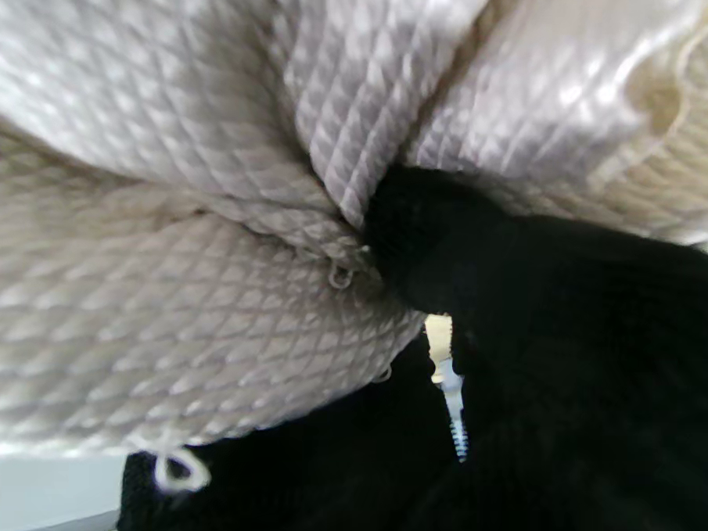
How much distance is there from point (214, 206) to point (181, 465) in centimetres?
4.2

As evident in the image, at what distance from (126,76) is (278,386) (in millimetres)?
53

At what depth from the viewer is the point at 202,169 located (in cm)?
7.1

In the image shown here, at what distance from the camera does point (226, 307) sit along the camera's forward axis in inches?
2.68

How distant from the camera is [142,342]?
0.063 m

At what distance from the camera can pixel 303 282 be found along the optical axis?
78mm

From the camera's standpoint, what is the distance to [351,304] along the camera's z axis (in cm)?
8.3

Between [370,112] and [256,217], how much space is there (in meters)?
0.027

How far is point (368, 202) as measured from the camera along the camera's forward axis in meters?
0.082

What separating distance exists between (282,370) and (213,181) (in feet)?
0.110

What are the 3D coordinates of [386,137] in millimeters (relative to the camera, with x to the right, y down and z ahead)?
(6, -22, 74)

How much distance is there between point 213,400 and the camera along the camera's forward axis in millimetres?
67

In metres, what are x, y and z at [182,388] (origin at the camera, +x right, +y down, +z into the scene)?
(-0.025, 0.018, 0.065)

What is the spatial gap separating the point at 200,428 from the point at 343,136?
0.053 meters

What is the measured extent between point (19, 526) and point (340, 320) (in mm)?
630

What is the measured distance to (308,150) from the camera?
0.252 ft

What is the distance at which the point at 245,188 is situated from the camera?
0.242 ft

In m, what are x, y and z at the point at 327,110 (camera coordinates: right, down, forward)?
(-0.004, -0.026, 0.073)
